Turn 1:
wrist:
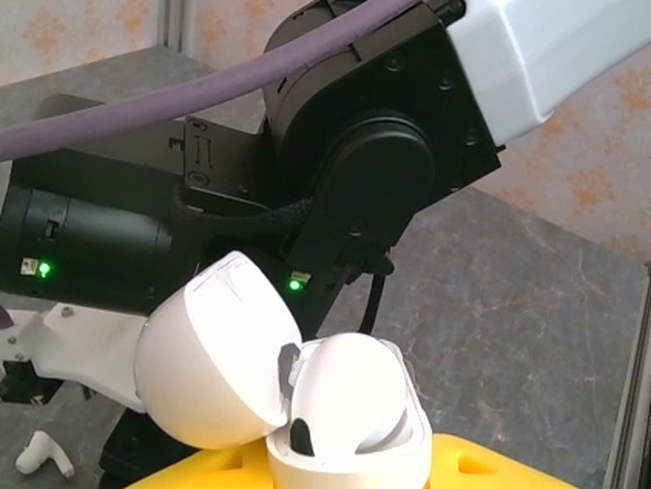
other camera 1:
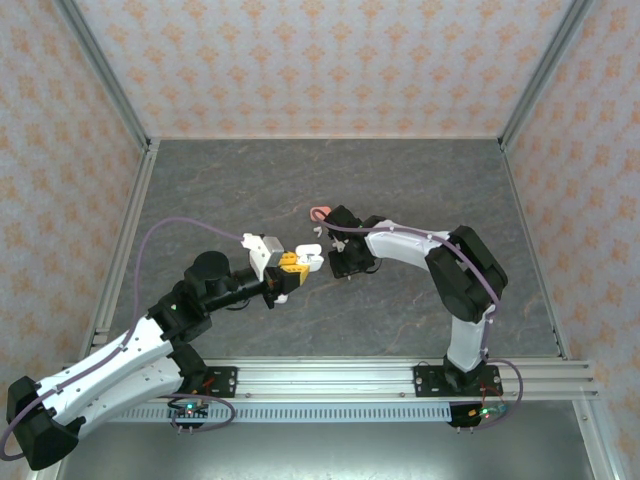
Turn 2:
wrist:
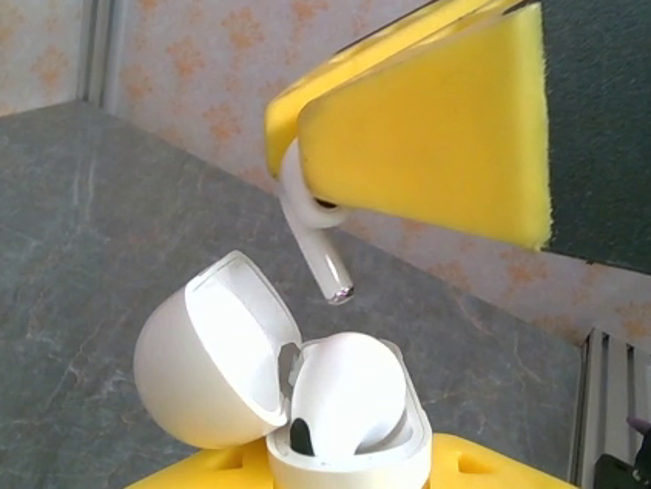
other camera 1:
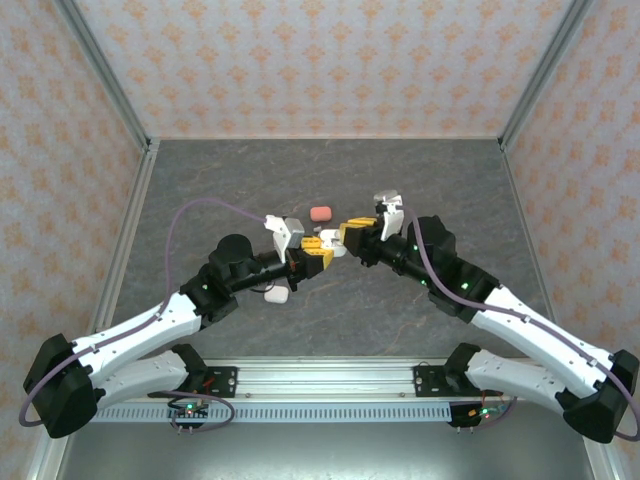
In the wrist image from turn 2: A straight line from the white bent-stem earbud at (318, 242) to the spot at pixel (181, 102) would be 76 cm long.
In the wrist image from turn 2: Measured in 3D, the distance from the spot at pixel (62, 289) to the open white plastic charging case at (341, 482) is 49 cm.
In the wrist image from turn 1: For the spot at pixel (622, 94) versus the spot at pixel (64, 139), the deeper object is the spot at pixel (622, 94).
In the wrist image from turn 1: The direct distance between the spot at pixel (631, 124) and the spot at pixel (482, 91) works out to 56 cm.
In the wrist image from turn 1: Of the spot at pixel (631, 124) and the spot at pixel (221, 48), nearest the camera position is the spot at pixel (631, 124).
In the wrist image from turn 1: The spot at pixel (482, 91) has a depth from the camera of 18 cm.
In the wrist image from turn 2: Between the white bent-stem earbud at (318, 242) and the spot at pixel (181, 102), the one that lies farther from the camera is the spot at pixel (181, 102).
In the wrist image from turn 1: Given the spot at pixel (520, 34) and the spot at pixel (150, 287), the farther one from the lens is the spot at pixel (150, 287).
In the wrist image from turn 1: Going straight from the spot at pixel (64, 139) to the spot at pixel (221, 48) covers 79 cm.
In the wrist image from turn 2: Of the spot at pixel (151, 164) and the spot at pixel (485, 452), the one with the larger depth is the spot at pixel (151, 164).
